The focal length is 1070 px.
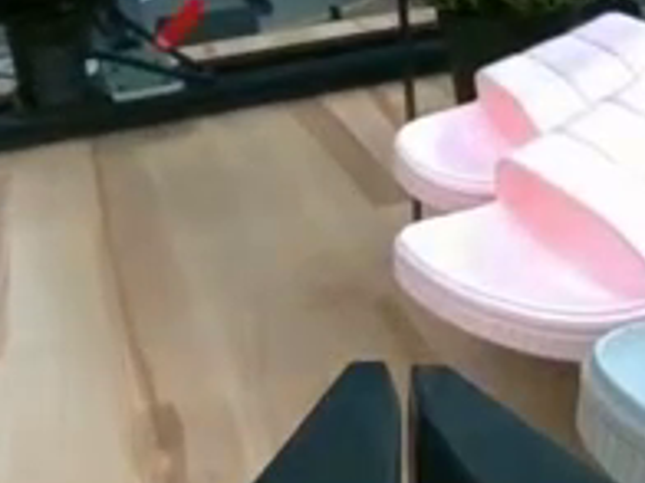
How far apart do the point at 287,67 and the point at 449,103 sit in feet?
0.433

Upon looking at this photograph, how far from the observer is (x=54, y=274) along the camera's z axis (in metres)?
0.568

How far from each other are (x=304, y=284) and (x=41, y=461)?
0.534 ft

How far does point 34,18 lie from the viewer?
0.712m

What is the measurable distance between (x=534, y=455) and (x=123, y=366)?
40.8 cm

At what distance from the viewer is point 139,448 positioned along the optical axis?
0.417 metres

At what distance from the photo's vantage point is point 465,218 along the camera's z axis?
1.331 feet

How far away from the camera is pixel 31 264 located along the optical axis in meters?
0.584

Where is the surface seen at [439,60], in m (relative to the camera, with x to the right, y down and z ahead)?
(0.088, -0.138, 0.813)

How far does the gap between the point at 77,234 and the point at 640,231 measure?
0.363 metres

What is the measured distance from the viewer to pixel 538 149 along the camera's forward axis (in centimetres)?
38.9

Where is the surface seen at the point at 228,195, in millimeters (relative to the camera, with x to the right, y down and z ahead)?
(-57, -28, 644)

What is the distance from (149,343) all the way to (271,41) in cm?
47.5

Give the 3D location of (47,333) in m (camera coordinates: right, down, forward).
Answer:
(-0.130, 0.044, 0.509)

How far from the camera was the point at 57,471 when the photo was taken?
40.9 centimetres

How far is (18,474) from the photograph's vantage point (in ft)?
1.345

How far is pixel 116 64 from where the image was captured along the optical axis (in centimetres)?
77.0
